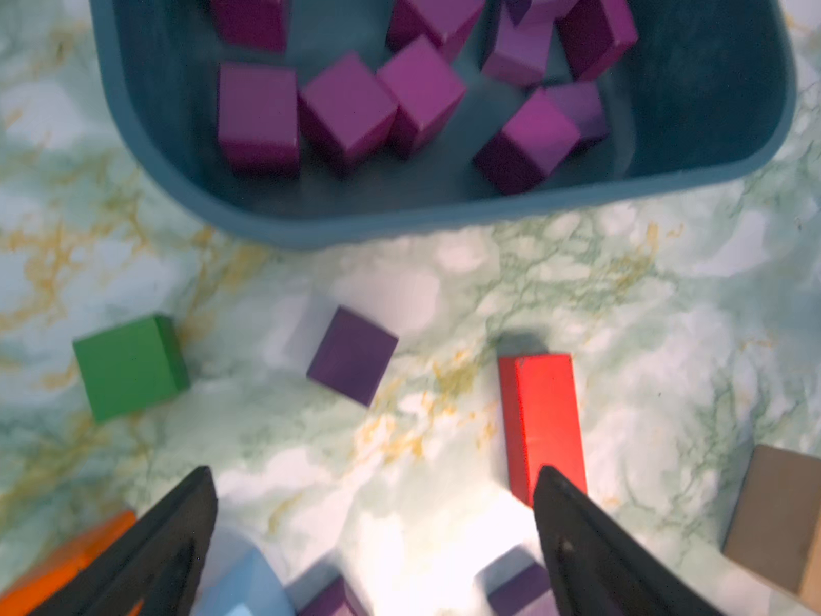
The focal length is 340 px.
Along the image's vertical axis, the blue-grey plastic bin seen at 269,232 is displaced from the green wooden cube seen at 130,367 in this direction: up.
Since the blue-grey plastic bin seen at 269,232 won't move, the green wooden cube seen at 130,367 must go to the right in the image to meet it.
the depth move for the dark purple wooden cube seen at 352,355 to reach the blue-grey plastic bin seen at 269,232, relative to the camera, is closer
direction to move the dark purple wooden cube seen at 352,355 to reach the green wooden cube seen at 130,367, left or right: left
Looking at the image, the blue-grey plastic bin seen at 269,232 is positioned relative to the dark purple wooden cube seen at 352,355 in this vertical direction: up.
